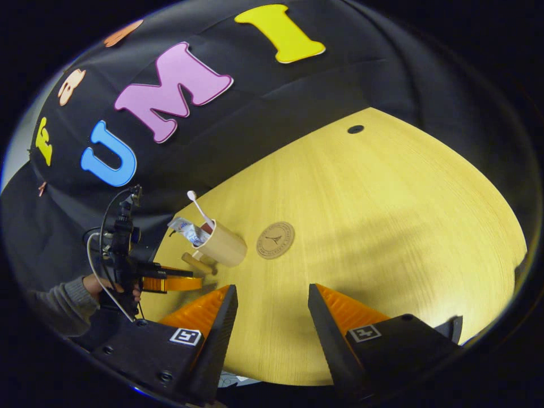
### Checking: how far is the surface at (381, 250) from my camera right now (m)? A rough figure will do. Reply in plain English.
The range from the camera to the surface at (381, 250) is 0.22 meters.

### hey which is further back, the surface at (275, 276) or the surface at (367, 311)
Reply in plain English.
Of the surface at (275, 276) and the surface at (367, 311), the more remote from the camera is the surface at (275, 276).

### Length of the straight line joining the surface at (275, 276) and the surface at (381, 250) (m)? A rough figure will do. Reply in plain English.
The surface at (275, 276) and the surface at (381, 250) are 0.18 meters apart.

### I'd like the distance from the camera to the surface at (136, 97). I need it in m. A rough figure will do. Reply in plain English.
Along the camera's viewing axis, the surface at (136, 97) is 0.38 meters out.

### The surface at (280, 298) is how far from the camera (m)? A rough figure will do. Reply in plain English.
The surface at (280, 298) appears at a camera distance of 0.25 meters.

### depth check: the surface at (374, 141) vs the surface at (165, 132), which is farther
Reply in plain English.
Given the surface at (374, 141) and the surface at (165, 132), the farther one from the lens is the surface at (165, 132).

